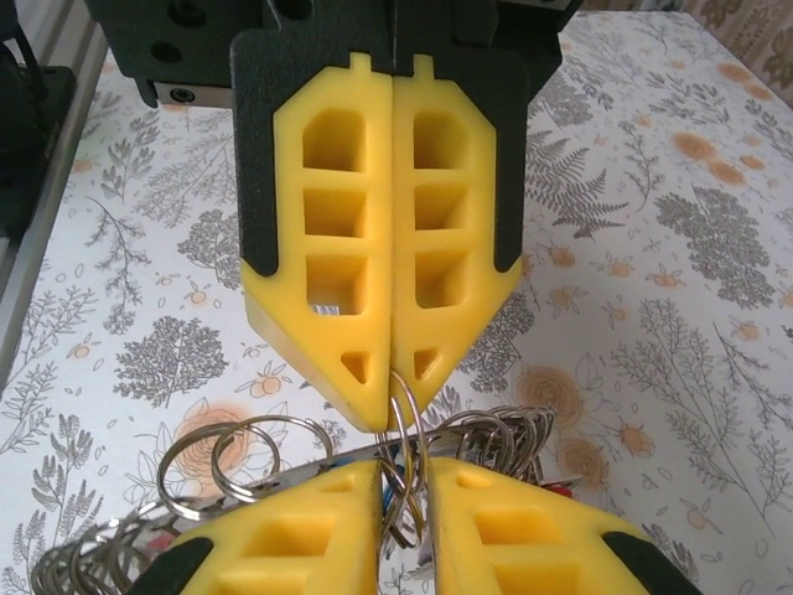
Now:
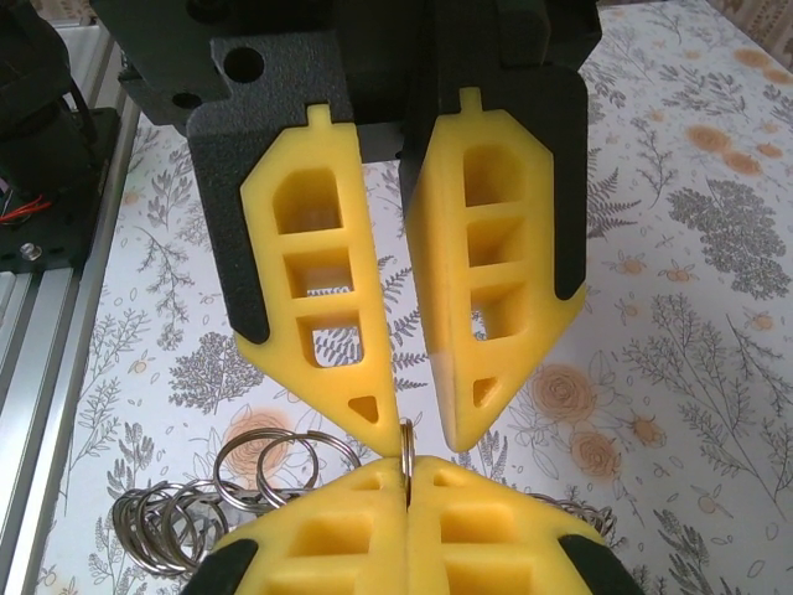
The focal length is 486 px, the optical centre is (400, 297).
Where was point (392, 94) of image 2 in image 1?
moved
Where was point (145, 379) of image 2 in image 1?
[87, 366]
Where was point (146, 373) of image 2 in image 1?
[89, 359]
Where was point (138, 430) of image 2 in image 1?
[74, 423]
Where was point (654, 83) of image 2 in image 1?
[641, 89]
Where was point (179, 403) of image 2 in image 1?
[125, 394]
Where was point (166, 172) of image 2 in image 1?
[125, 141]
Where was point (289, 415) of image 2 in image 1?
[252, 411]
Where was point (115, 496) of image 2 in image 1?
[41, 499]
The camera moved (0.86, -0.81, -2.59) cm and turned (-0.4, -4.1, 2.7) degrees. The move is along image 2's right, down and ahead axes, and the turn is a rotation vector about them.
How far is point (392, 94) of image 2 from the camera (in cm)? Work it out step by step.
In image 1: it moved, so can't triangulate
Depth ≈ 10.7 cm
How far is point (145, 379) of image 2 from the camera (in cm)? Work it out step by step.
In image 1: (87, 366)
Lens distortion: small
With the camera's turn undone = (87, 366) rotated by (0.4, 4.1, -2.7) degrees = (138, 373)
Disparity in x = 138 - 145 = -7 px, too small to triangulate
Depth ≈ 31.7 cm
